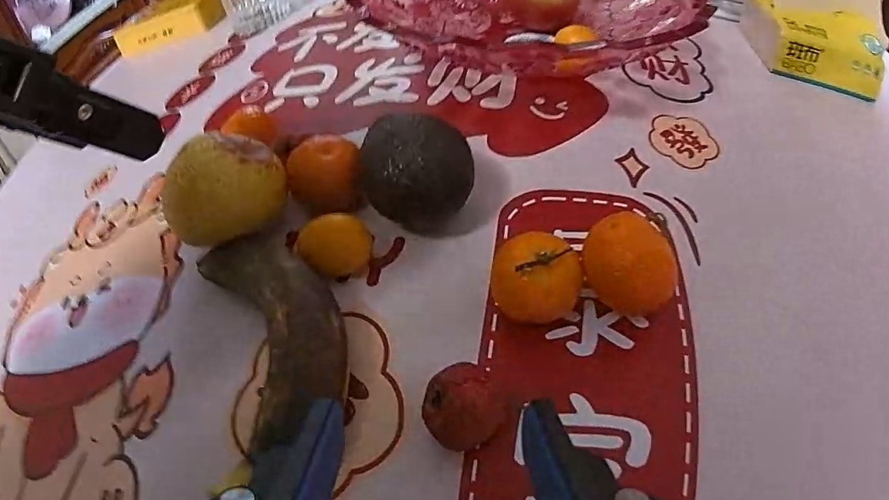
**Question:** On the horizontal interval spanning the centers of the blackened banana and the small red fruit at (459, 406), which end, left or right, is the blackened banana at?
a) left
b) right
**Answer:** a)

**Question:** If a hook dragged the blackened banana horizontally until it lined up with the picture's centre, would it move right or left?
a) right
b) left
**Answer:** a)

